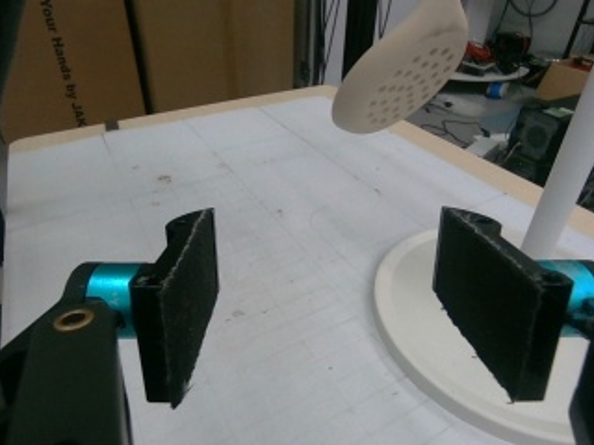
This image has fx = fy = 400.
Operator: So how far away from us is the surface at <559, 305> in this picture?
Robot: The surface at <559, 305> sits about 2.7 in away.
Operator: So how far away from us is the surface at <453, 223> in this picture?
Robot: The surface at <453, 223> sits about 3.7 in away.
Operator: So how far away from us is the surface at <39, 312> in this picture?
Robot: The surface at <39, 312> sits about 12.2 in away.
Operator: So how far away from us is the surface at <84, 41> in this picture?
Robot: The surface at <84, 41> sits about 68.4 in away.
